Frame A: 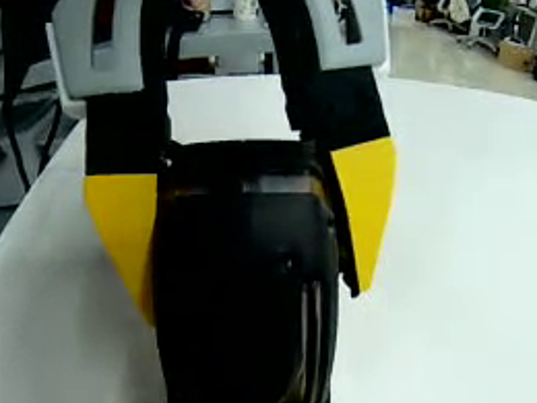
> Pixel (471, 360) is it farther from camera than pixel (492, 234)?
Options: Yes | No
No
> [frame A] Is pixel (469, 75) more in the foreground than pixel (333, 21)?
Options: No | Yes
No
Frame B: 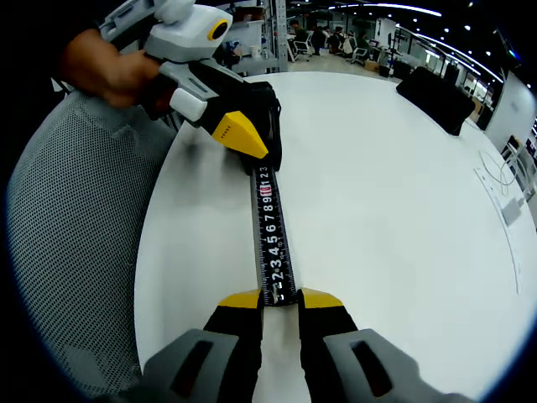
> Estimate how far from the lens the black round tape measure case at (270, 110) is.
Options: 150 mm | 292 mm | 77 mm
150 mm
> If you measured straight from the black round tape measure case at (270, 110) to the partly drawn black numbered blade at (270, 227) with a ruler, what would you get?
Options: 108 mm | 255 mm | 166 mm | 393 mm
108 mm
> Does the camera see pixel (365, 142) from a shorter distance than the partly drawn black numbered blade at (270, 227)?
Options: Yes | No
No
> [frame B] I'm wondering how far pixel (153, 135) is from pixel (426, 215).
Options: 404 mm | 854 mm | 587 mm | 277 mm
404 mm
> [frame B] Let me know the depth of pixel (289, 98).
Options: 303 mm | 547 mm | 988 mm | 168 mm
303 mm
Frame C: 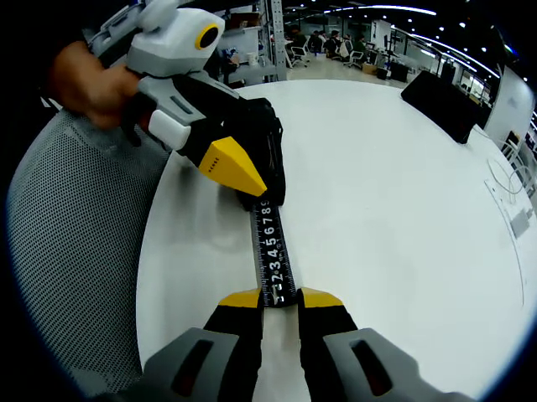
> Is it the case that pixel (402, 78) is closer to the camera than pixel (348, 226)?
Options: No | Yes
No
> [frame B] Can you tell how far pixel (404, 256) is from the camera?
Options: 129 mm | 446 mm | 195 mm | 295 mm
129 mm
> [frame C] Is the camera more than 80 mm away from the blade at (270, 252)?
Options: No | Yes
Yes
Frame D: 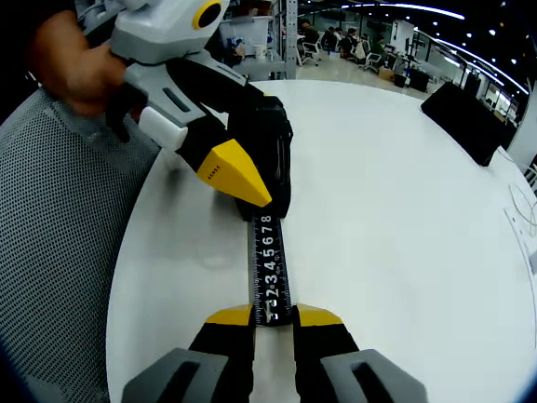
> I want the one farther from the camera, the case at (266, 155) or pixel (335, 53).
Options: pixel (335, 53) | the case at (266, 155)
pixel (335, 53)
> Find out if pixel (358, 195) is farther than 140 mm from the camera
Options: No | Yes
Yes
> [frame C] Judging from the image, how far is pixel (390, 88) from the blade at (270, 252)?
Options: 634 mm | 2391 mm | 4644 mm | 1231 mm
634 mm
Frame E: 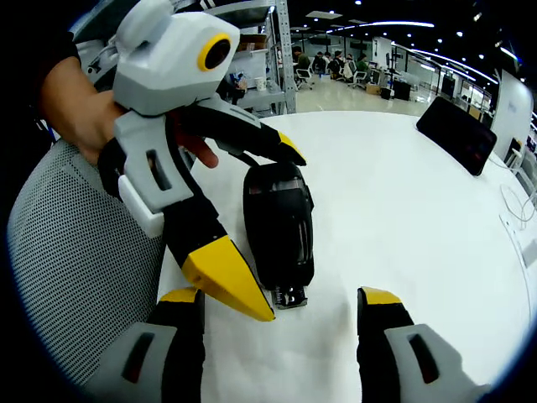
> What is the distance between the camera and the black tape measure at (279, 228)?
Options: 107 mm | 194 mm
107 mm
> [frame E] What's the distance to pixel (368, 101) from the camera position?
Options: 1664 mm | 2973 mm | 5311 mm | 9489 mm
2973 mm
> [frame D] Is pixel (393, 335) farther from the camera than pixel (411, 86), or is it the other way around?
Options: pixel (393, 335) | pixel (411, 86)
pixel (411, 86)
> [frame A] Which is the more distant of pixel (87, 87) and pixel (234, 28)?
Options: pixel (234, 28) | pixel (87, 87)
pixel (234, 28)
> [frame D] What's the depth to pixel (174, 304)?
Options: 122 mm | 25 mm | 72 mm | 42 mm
122 mm
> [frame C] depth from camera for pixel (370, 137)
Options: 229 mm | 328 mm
229 mm
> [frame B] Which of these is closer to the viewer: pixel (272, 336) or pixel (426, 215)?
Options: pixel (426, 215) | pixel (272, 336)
pixel (272, 336)
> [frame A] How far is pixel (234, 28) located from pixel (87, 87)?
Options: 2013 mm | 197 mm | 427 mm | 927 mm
927 mm
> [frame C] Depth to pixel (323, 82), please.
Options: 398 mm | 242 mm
398 mm
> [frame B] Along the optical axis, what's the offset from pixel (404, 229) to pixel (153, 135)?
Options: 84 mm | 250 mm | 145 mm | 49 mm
84 mm
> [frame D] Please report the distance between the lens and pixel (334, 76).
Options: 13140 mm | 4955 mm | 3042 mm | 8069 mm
3042 mm
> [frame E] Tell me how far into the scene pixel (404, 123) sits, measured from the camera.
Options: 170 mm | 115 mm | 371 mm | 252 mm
371 mm
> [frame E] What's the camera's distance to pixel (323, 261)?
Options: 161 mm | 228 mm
161 mm
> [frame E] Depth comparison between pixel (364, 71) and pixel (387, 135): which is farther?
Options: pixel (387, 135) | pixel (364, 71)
pixel (364, 71)
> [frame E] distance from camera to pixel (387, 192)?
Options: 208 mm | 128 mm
208 mm
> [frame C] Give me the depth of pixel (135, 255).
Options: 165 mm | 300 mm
165 mm
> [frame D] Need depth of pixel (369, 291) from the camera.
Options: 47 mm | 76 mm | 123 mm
123 mm
